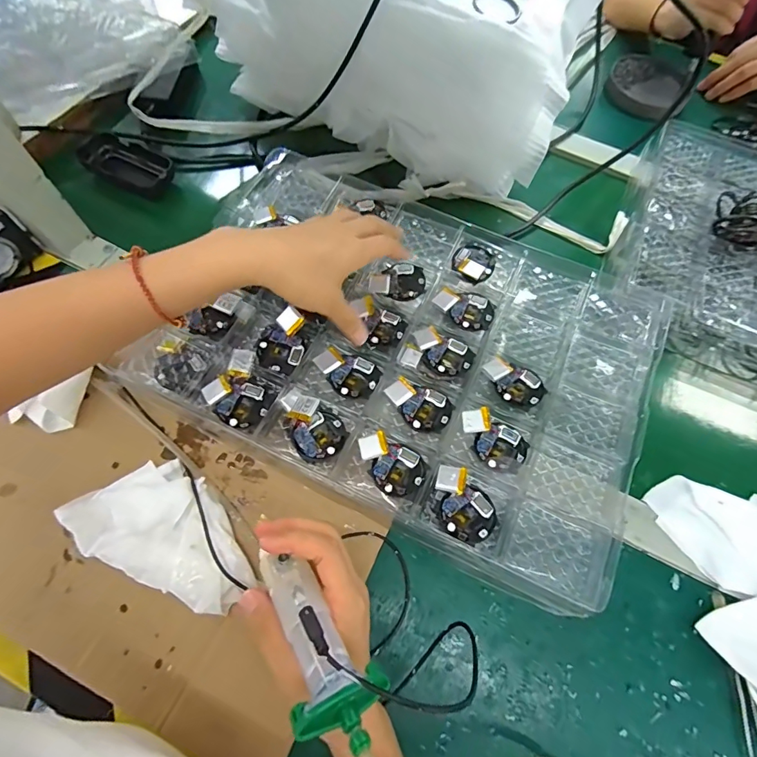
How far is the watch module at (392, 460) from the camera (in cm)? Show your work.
Opposite edges: (357, 442), (423, 482)
Real size: about 6.3 cm
Size in the image = sqrt((423 - 357)^2 + (482 - 442)^2) = 77 px
Focal length: about 430 px
Distance = focal length * real size / size in the image = 430 * 6.3 / 77 = 35.2 cm
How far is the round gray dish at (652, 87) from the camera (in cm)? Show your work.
Opposite edges: (609, 71), (676, 100)
Real size: about 10.5 cm
Size in the image = sqrt((676 - 609)^2 + (100 - 71)^2) = 73 px
Distance = focal length * real size / size in the image = 430 * 10.5 / 73 = 61.8 cm
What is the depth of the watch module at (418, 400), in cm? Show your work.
Opposite edges: (396, 379), (444, 427)
Real size: about 5.9 cm
Size in the image = sqrt((444 - 396)^2 + (427 - 379)^2) = 68 px
Distance = focal length * real size / size in the image = 430 * 5.9 / 68 = 37.3 cm
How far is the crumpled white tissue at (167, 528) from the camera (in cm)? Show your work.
Opposite edges: (148, 461), (226, 614)
Real size: about 13.4 cm
Size in the image = sqrt((226 - 148)^2 + (614 - 461)^2) = 172 px
Distance = focal length * real size / size in the image = 430 * 13.4 / 172 = 33.5 cm
